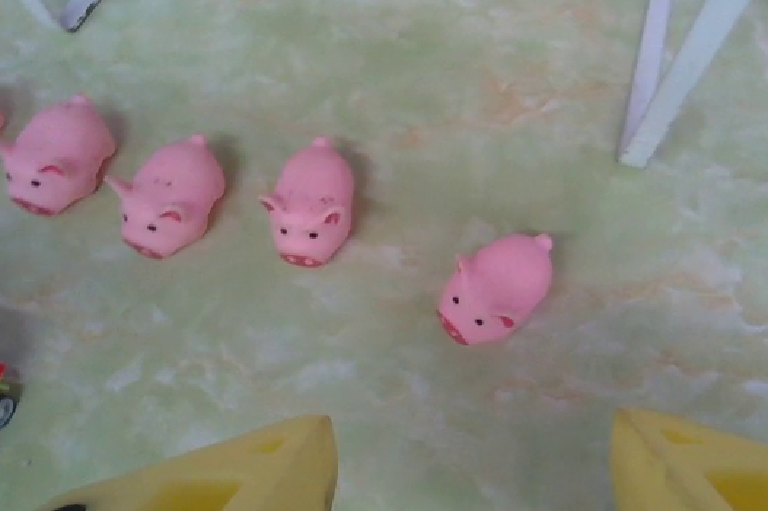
When shrinking the frame from the left edge only, which survives the crop longest, the pink-topped blocky toy at (169, 200) or the pink-top toy at (496, 287)?
[a] the pink-top toy
[b] the pink-topped blocky toy
[a]
Scrolling through this picture from its upper end, which of the pink-topped blocky toy at (169, 200) or the pink-top toy at (496, 287) do you come across first?
[a] the pink-top toy
[b] the pink-topped blocky toy
[b]
Suppose someone mistakenly exchanged the positions of the pink-topped blocky toy at (169, 200) and the pink-top toy at (496, 287). Would the pink-top toy at (496, 287) end up on the left or right of the pink-topped blocky toy at (169, 200) from this camera's view?
[a] left
[b] right
[a]
To crop the pink-top toy at (496, 287) out of the photo while keeping the pink-topped blocky toy at (169, 200), which edge should you trim from: top or bottom?
[a] bottom
[b] top
[a]
